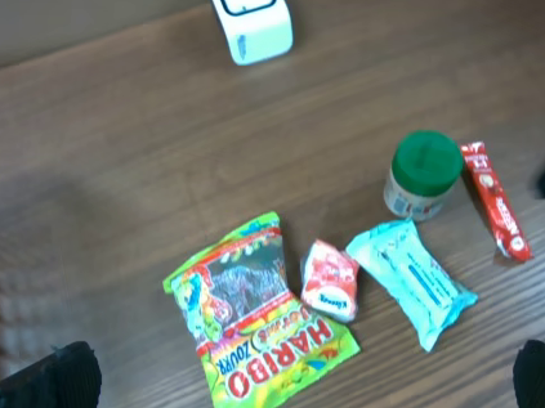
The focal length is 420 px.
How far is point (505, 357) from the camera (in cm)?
40.4
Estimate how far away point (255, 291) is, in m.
0.398
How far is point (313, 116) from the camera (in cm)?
54.1
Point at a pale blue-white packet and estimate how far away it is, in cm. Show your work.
Position in the image: (387, 249)
Endpoints: (371, 231), (452, 324)
Apparent size = √((452 − 371)² + (324 − 231)²) = 123 px
Real size ≈ 11.8 cm
Distance = focal length × real size / apparent size = 420 × 11.8 / 123 = 40.3 cm
